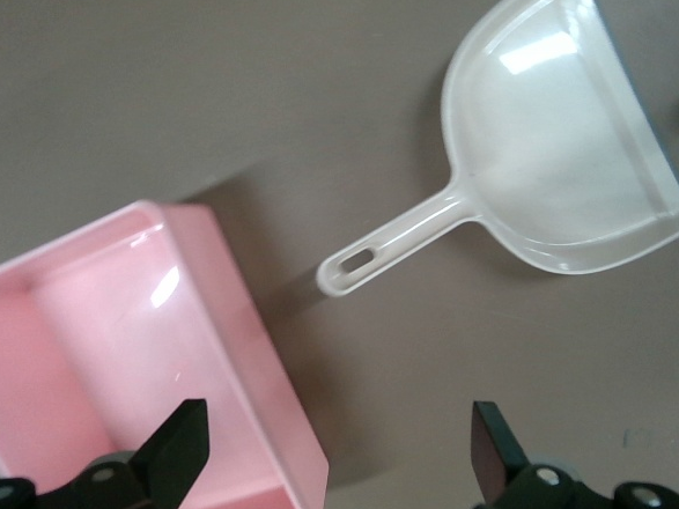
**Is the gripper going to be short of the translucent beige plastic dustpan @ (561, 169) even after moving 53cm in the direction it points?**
no

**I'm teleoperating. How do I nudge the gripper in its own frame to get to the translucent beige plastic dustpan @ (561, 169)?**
You'd move 17.5cm right, 11.9cm up and 22.9cm forward.

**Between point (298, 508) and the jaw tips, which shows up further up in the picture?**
In the picture, the jaw tips appear further up.

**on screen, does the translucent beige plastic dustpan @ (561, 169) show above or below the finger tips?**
The translucent beige plastic dustpan @ (561, 169) appears above the finger tips in the frame.

